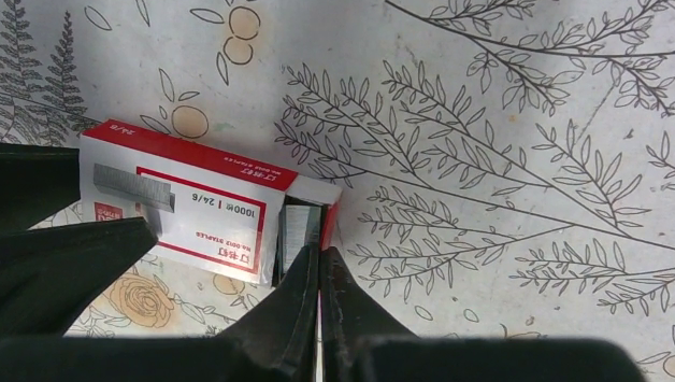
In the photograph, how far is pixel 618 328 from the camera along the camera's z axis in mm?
146

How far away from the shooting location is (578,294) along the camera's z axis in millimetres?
144

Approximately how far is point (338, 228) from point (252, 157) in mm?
36

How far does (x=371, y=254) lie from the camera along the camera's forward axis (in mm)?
154

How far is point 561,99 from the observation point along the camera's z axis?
4.86 inches

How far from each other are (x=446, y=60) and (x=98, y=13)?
4.13 inches

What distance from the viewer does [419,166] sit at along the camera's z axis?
13.8 centimetres

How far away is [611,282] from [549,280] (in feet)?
0.056

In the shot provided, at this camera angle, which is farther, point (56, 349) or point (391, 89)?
point (391, 89)

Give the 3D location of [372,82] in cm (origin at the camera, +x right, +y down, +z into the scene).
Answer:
(1.0, -3.0, 13.1)

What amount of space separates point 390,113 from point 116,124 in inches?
3.53

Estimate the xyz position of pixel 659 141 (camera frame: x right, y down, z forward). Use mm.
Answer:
(83, -13, 123)

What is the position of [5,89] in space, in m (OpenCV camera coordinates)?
(-0.115, -0.035, 0.157)

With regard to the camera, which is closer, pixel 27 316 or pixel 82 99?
pixel 27 316

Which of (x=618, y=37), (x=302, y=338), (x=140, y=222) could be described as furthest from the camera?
(x=140, y=222)

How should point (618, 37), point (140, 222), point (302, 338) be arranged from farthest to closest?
1. point (140, 222)
2. point (618, 37)
3. point (302, 338)

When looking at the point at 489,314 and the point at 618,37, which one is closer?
the point at 618,37

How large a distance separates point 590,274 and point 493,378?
0.128 meters

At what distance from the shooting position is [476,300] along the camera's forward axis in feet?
0.500

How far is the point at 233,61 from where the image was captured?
13.7 cm

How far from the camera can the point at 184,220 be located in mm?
144

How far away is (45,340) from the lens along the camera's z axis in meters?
0.033

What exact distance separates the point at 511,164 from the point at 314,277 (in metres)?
0.065
